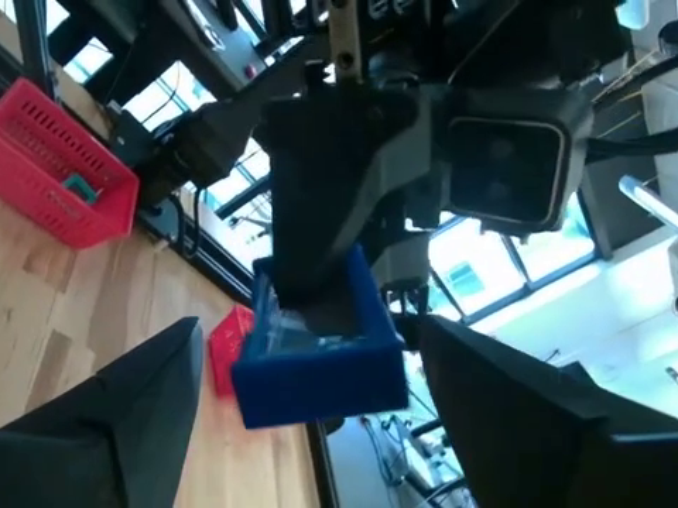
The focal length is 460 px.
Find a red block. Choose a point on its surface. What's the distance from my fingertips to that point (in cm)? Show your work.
Where the fingertips would meet: at (322, 331), depth ≈ 10.9 cm
Red block: at (226, 339), depth ≈ 55.1 cm
Forward = object depth - fingertip depth = 55.1 - 10.9 = 44.2 cm
Right of the fingertips ≈ -7.2 cm
Down from the fingertips ≈ 8.5 cm
Total distance = √(forward² + right² + down²) = √(44.2² + (-7.2)² + 8.5²) = 45.6 cm
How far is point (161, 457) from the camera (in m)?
0.077
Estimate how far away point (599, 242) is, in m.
3.831
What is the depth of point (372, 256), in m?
0.174
